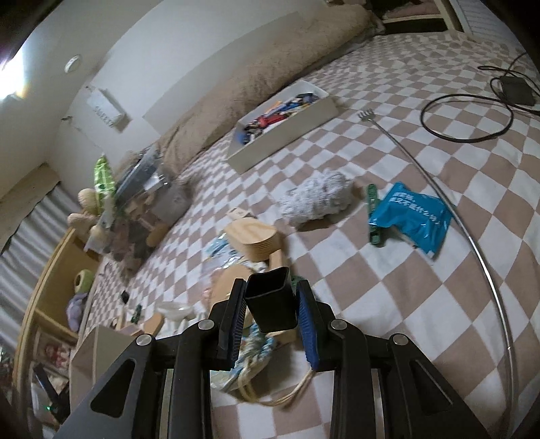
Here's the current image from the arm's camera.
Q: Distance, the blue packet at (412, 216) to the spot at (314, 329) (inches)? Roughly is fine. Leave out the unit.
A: 5
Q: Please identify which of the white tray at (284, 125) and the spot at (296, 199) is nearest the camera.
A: spot at (296, 199)
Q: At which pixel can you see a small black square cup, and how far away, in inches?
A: (270, 297), 4 inches
